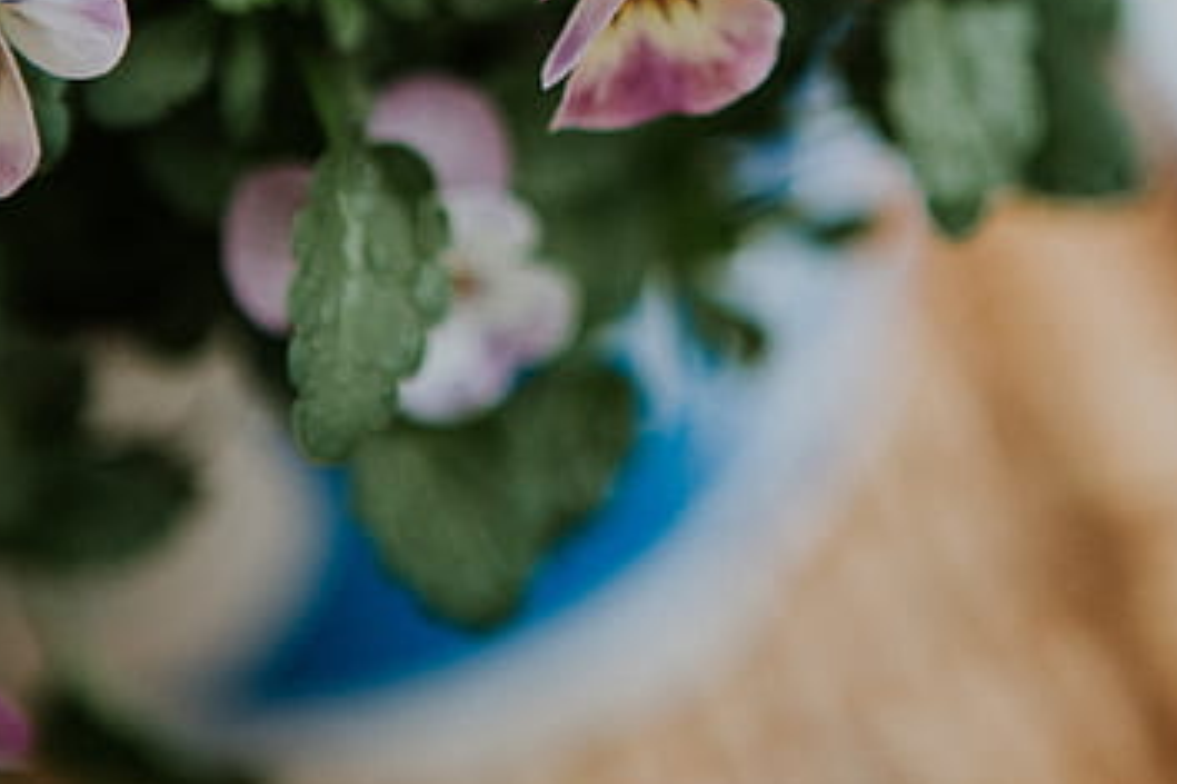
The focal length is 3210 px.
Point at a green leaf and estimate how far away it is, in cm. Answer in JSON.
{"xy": [361, 291], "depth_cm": 25.4}
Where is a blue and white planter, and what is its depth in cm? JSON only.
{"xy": [588, 618], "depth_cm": 40.0}
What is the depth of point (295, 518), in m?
0.36
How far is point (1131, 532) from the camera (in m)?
0.42
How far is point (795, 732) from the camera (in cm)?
42.2
